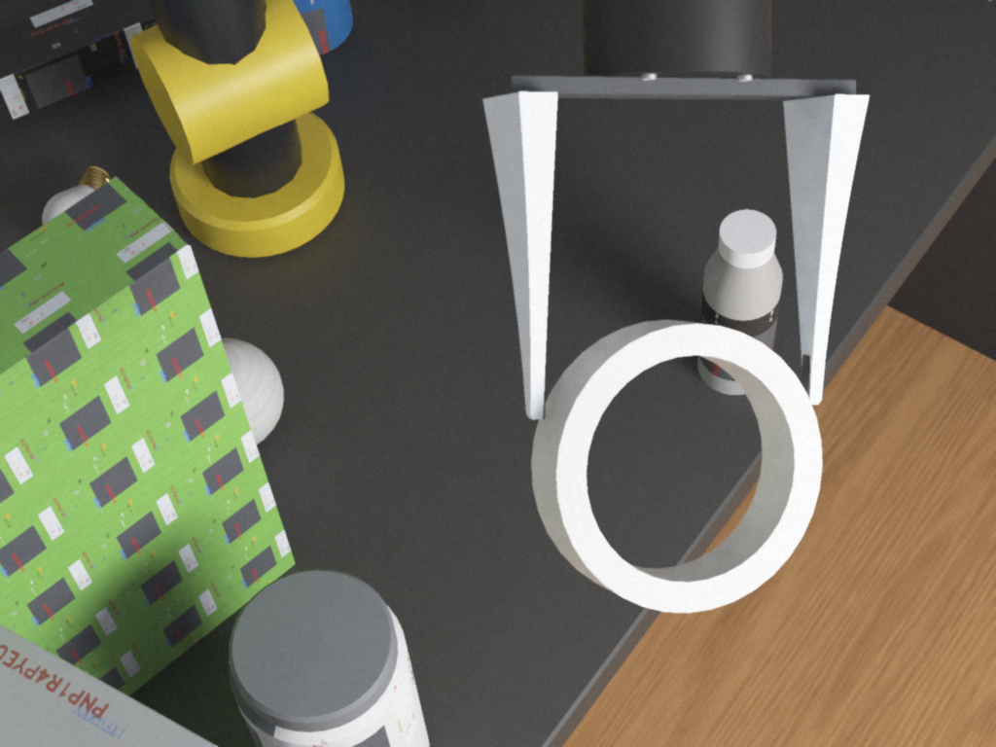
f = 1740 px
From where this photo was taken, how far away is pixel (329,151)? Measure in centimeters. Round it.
111 cm.

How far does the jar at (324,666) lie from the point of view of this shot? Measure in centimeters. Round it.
79 cm.

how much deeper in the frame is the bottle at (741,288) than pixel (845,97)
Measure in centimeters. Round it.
37 cm.

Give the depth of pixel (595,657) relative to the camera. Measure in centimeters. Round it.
94 cm.

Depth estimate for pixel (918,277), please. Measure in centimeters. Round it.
175 cm.

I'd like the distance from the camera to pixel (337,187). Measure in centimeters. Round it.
111 cm.

